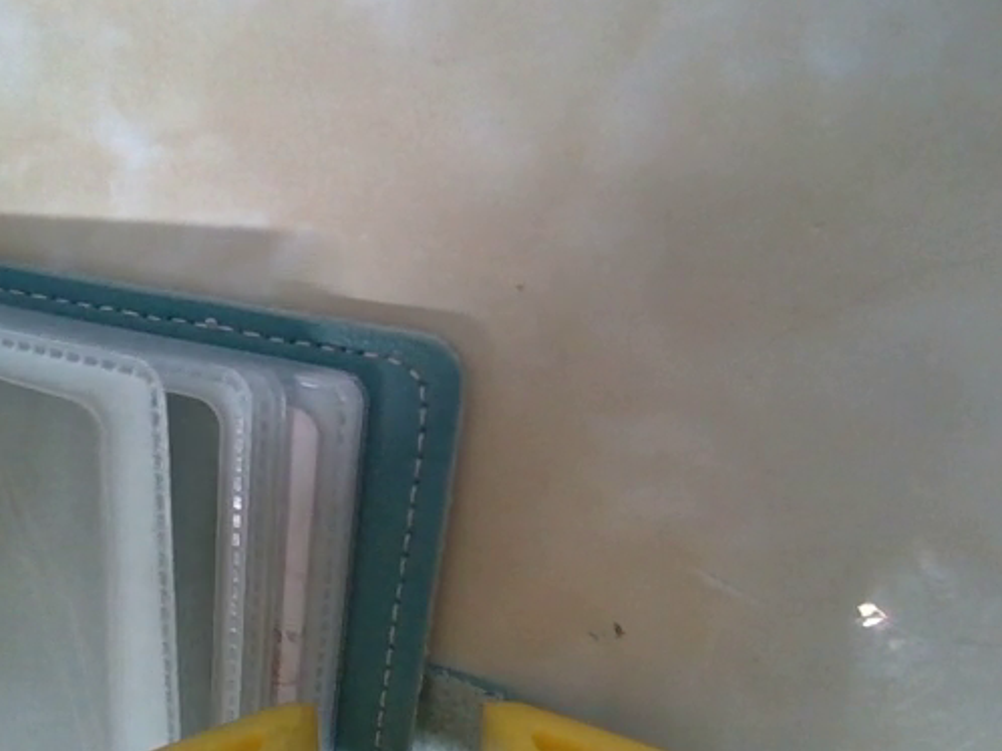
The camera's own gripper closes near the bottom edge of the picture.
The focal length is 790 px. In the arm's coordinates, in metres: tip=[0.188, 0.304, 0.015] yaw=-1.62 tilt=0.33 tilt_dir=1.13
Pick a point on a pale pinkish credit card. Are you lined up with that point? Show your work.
Pale pinkish credit card: at (298, 536)
Going straight down, the gripper lands at: (409, 721)
Gap right in the image ≈ -0.012 m
Gap up in the image ≈ 0.024 m
Image right, in the arm's axes = (cos(yaw), sin(yaw)) = (cos(-1.62), sin(-1.62)) = (-0.049, -0.999)
Image up, in the arm's axes = (-sin(yaw), cos(yaw)) = (0.999, -0.049)
Move = gap right × image right + gap up × image up = -0.012 × (-0.049, -0.999) + 0.024 × (0.999, -0.049) = (0.025, 0.011) m
Goal = tip + move = (0.188, 0.304) + (0.025, 0.011) = (0.213, 0.315) m
Length of the move = √(0.025² + 0.011²) = 0.027 m
Lined up (within 0.02 m)? 0.027 ≥ 0.02, so no
